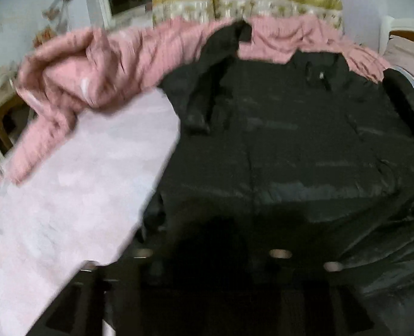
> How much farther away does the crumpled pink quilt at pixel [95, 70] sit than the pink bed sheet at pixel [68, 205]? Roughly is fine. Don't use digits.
Ten centimetres.
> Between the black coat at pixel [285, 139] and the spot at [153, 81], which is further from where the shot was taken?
The spot at [153, 81].
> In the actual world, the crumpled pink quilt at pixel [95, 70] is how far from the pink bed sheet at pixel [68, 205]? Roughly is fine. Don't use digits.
Twenty-eight centimetres.
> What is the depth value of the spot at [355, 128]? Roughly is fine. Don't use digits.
Twenty-two centimetres.
